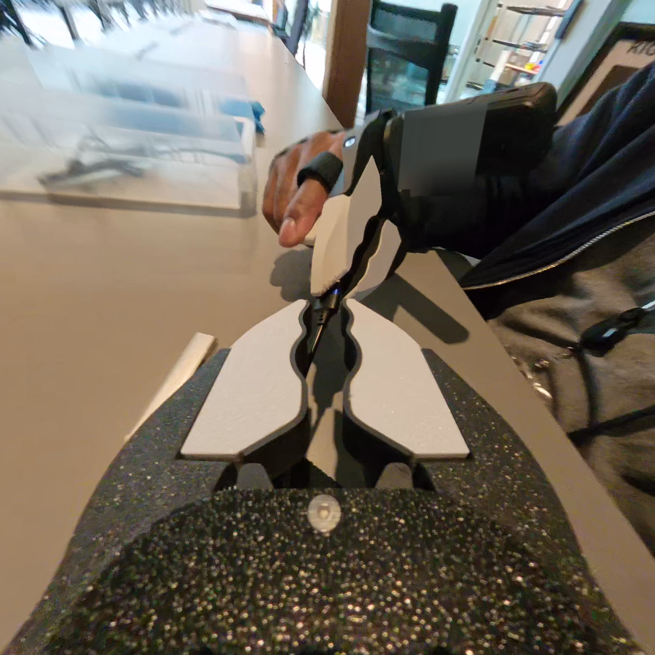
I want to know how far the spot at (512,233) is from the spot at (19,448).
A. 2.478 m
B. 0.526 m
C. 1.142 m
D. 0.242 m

B. 0.526 m

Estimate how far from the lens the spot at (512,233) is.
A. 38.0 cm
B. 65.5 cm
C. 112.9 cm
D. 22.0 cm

A. 38.0 cm

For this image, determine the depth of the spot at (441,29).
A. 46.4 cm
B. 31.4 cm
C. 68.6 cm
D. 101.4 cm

C. 68.6 cm

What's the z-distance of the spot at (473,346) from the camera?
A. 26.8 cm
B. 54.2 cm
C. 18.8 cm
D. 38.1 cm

A. 26.8 cm

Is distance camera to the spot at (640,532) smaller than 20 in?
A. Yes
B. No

A. Yes

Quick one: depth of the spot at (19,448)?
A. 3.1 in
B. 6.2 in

B. 6.2 in

